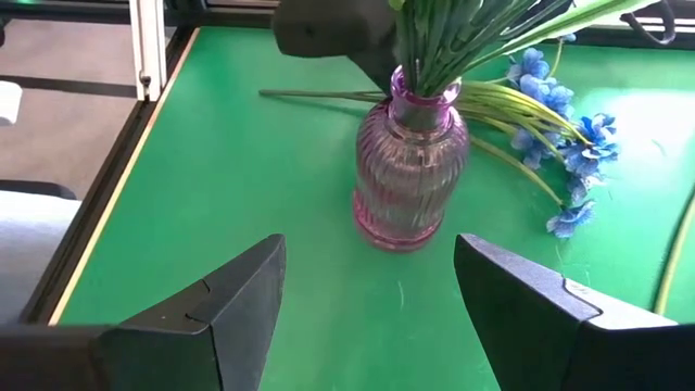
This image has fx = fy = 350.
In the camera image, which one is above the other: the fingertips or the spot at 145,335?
The fingertips.

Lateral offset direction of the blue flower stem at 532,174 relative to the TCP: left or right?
Right.

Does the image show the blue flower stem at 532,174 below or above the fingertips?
Above.

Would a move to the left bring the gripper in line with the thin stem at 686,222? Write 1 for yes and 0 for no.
0

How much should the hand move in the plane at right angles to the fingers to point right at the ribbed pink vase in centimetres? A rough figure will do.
Right 2 cm, up 2 cm.

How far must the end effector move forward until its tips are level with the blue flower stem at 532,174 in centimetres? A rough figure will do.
16 cm.

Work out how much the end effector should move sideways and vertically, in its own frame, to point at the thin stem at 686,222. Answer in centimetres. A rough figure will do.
Right 24 cm, down 5 cm.

